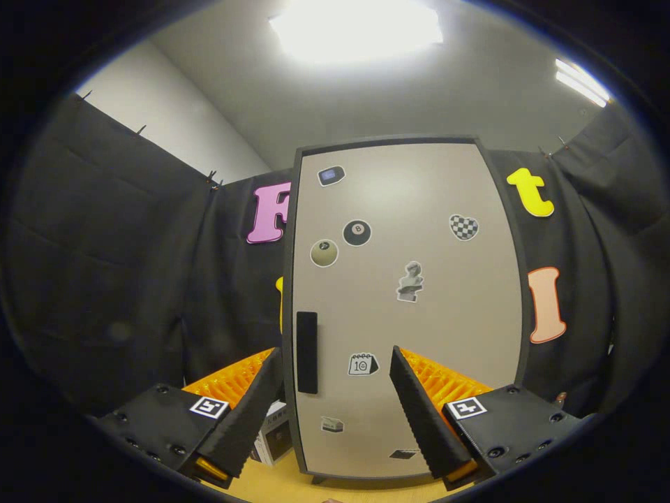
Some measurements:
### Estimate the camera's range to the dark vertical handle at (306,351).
29.3cm, roughly.

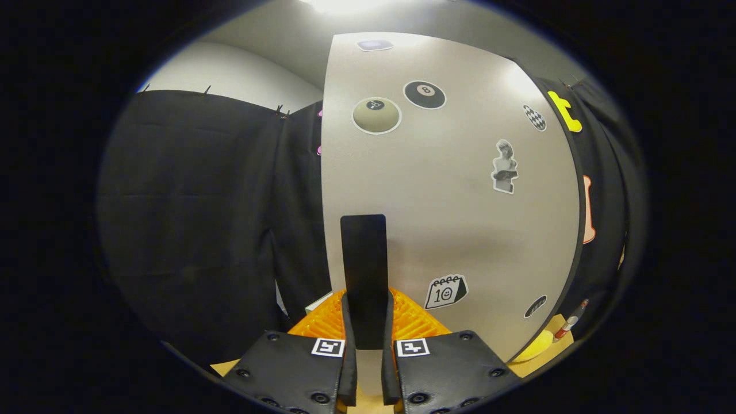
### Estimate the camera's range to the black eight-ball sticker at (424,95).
14.5cm, roughly.

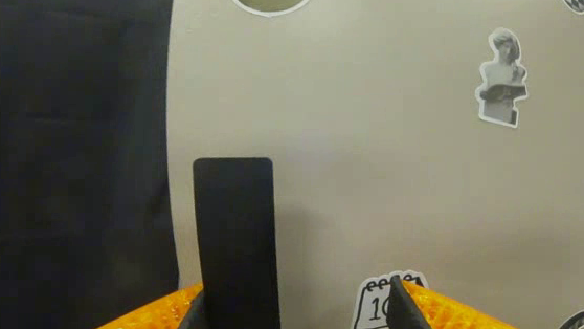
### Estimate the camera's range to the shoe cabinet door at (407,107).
17.2cm, roughly.

